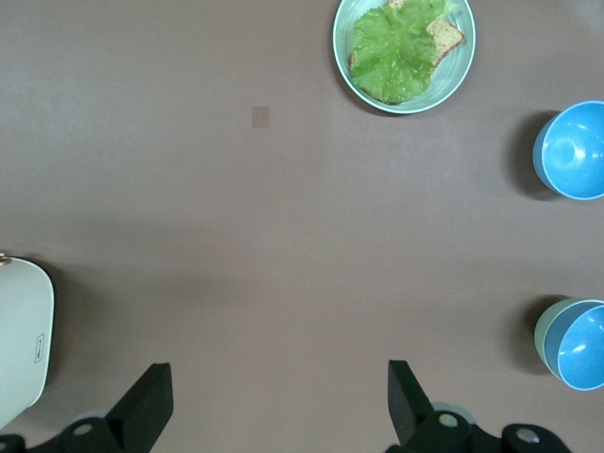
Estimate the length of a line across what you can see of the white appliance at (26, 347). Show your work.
True size ≈ 21.0 cm
Edges: (26, 260), (26, 407)
Size in pixels = 407 - 260 = 147 px
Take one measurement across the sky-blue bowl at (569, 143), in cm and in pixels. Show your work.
True size ≈ 12.4 cm
Edges: (568, 108), (568, 196)
Size in pixels = 196 - 108 = 88 px
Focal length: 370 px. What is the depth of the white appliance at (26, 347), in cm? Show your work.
Distance = focal length × true size / size in pixels = 370 × 21.0 / 147 = 52.9 cm
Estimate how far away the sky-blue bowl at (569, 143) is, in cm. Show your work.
Distance = focal length × true size / size in pixels = 370 × 12.4 / 88 = 52.1 cm
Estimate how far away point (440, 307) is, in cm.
57.5
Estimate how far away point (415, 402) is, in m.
0.116
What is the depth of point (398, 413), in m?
0.130
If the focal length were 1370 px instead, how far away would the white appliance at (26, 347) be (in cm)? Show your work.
Distance = focal length × true size / size in pixels = 1370 × 21.0 / 147 = 195.7 cm
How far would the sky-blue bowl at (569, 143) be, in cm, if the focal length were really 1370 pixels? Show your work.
Distance = focal length × true size / size in pixels = 1370 × 12.4 / 88 = 193.0 cm
